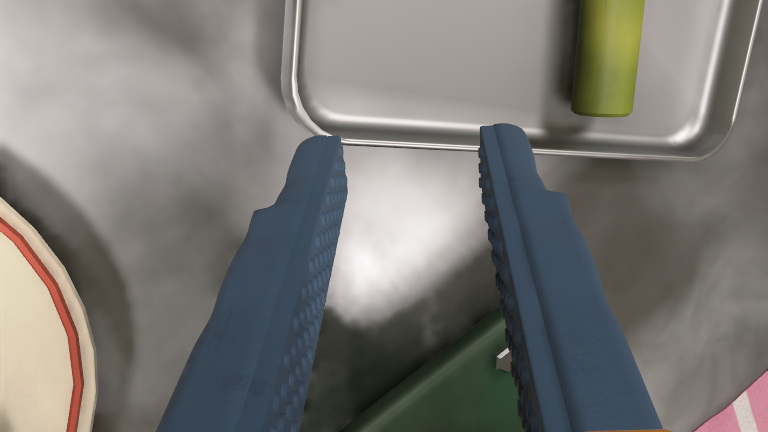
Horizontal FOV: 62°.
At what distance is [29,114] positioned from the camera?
0.200 meters

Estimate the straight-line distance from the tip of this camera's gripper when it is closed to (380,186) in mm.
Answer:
83

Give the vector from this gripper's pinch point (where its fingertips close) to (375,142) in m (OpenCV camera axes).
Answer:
(-0.010, -0.011, 0.055)

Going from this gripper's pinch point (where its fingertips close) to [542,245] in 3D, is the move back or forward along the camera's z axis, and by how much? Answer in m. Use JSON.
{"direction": "back", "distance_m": 0.057}

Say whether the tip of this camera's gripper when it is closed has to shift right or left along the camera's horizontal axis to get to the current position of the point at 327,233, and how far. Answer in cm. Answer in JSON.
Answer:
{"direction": "left", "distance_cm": 1.9}

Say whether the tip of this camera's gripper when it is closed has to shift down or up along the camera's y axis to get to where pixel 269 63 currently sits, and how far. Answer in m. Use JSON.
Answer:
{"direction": "up", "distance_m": 0.038}

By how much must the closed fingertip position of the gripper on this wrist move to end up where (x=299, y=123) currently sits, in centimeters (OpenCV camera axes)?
(-3.6, -1.7, 5.1)

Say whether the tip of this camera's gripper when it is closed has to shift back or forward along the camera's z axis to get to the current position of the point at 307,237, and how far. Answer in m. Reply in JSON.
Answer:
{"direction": "back", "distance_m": 0.045}

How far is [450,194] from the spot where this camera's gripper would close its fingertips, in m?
0.097

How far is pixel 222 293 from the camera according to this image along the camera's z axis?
10.8 cm

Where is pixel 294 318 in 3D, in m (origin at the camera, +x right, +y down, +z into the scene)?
(-0.014, 0.017, 0.103)

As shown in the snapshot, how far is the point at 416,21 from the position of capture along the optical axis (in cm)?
23.5

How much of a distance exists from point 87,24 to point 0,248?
0.074 m

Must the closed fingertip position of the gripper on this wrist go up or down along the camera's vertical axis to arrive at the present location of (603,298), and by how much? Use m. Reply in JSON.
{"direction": "down", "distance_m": 0.027}

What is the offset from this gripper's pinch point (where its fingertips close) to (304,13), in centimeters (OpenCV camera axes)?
(-3.4, -5.4, 5.1)

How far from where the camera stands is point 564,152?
9.94 inches

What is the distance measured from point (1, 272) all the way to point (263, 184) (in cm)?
8.7

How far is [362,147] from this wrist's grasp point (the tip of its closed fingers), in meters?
0.078

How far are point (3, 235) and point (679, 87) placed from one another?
0.271 meters

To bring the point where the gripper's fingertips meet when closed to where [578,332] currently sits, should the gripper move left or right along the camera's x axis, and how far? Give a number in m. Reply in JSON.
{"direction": "right", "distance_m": 0.020}
